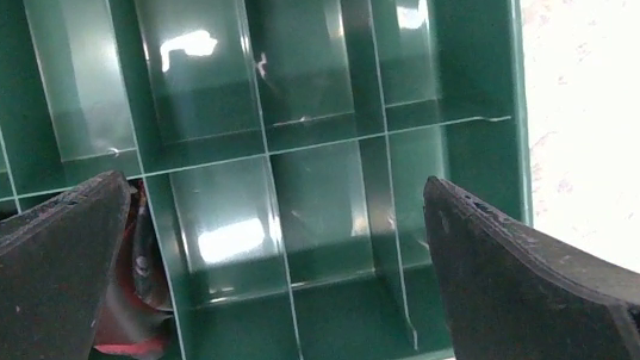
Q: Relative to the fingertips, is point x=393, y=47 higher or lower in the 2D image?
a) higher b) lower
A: a
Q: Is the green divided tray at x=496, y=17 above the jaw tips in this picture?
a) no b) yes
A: b
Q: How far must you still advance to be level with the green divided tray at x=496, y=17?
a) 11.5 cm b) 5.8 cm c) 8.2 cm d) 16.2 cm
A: a
